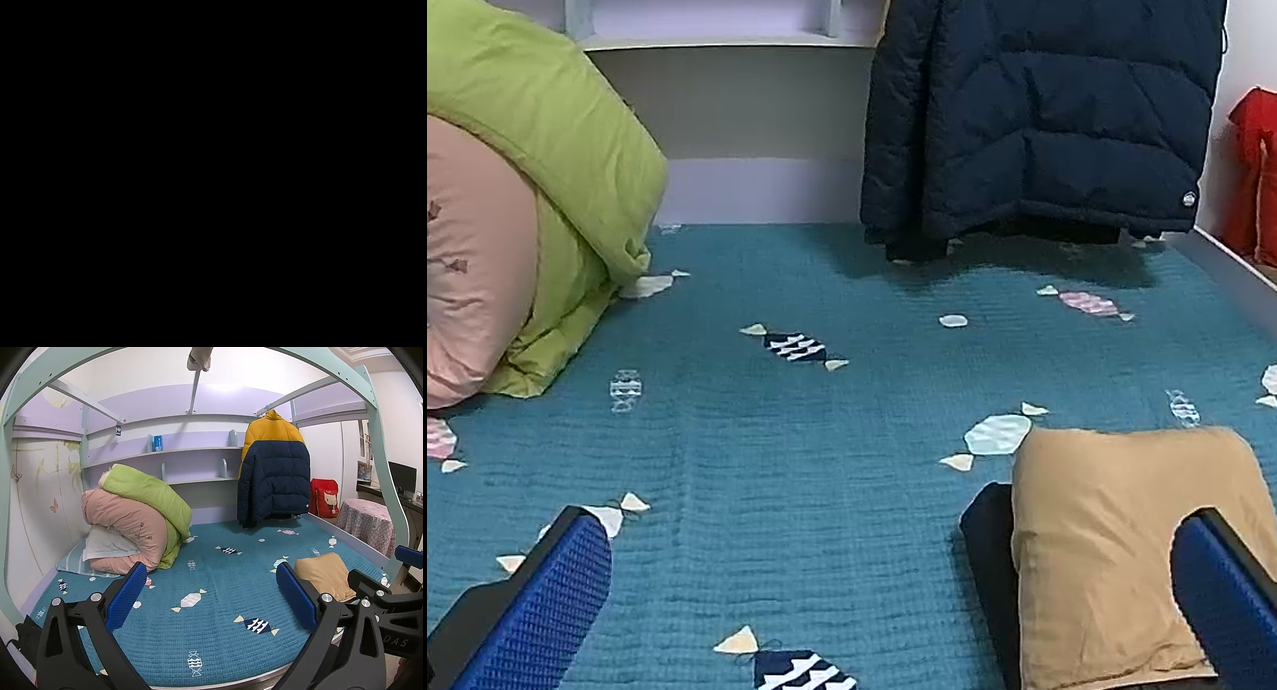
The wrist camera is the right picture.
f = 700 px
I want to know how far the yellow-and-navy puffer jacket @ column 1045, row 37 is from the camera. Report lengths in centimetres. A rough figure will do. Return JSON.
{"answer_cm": 95}
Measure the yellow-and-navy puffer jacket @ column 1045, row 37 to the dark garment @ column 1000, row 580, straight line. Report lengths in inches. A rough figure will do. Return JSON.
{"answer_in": 31}
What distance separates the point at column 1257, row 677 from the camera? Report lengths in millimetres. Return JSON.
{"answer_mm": 79}
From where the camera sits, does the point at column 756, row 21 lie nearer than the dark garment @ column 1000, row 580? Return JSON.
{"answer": false}
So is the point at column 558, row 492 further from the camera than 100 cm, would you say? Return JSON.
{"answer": false}
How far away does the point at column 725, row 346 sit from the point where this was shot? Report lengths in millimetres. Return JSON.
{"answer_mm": 998}
